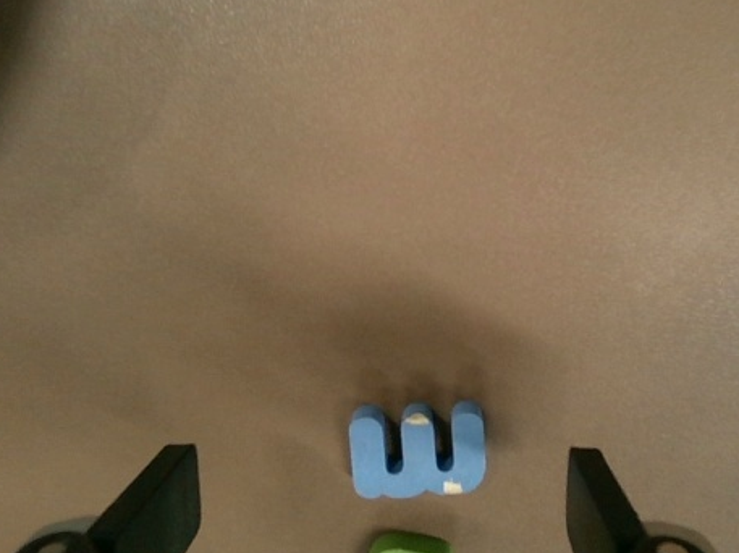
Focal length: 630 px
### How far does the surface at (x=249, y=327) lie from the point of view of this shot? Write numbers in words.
one hundred seventy-seven millimetres

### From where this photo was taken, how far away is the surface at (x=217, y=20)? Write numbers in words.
one hundred sixty millimetres

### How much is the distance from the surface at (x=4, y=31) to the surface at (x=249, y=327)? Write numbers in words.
ninety-nine millimetres

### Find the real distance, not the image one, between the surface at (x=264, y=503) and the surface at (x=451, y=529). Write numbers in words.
fifty-five millimetres

